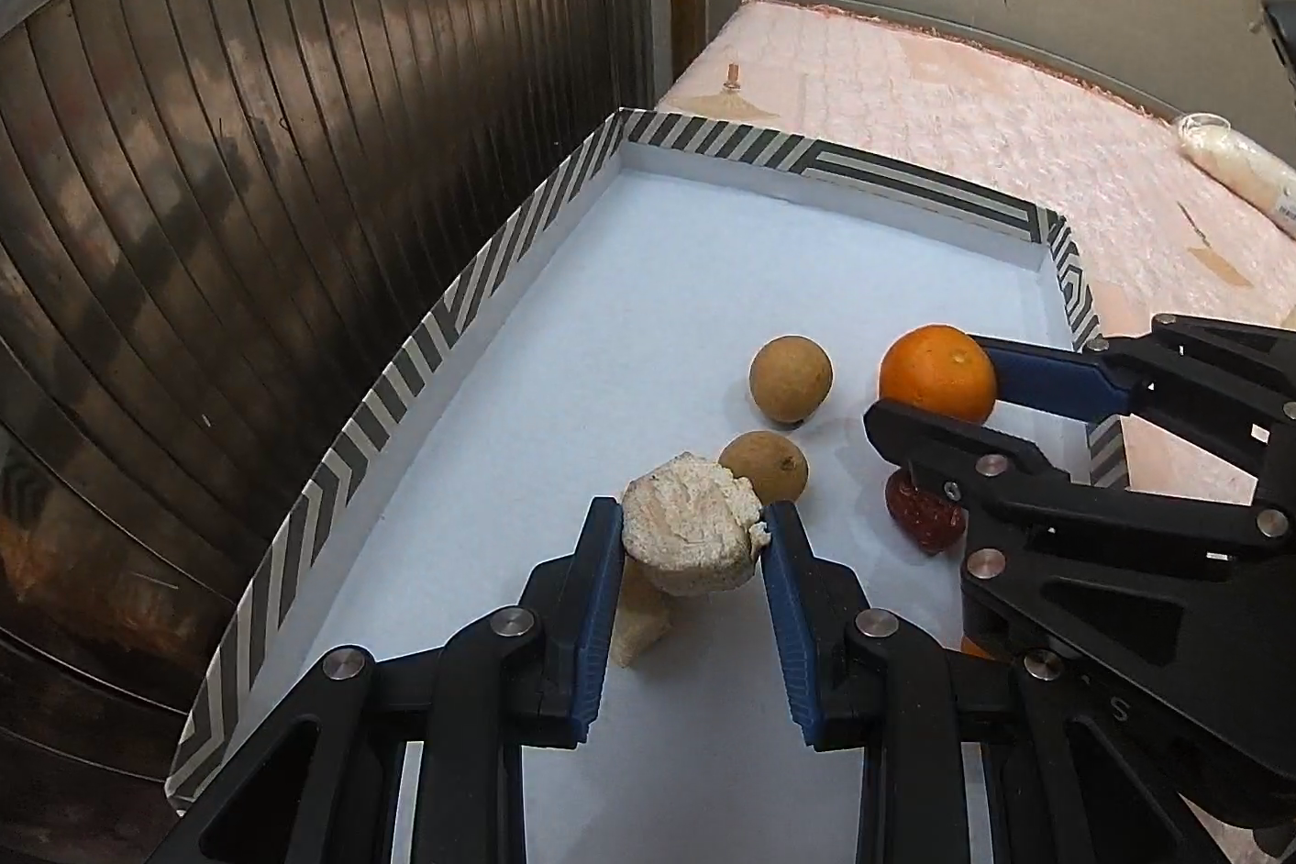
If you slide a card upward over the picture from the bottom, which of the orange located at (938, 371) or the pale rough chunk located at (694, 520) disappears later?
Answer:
the orange
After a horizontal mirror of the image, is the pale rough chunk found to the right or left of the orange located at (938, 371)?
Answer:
right
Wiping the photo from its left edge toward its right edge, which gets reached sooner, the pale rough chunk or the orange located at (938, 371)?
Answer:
the pale rough chunk
